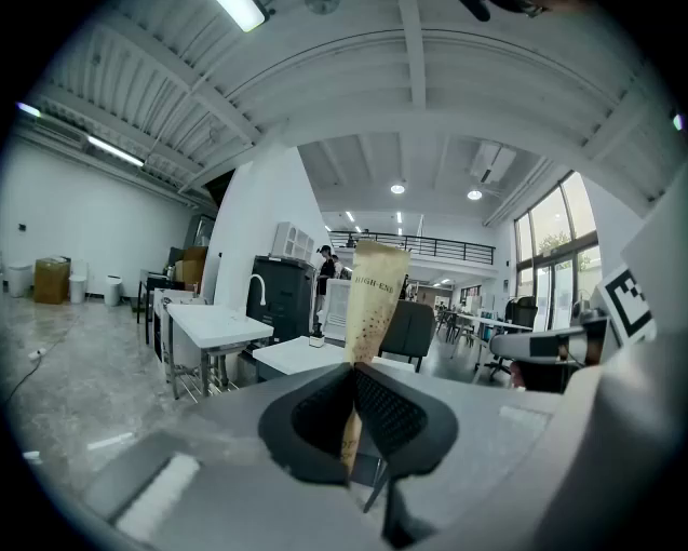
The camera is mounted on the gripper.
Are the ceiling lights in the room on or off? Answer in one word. On
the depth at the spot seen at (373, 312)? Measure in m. About 0.11m
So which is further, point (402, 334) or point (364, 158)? Point (364, 158)
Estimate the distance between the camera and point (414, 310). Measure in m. About 1.06m
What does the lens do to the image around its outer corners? Darkens them to black
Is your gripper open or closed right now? Closed on a packet
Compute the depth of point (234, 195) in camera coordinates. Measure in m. About 1.99m
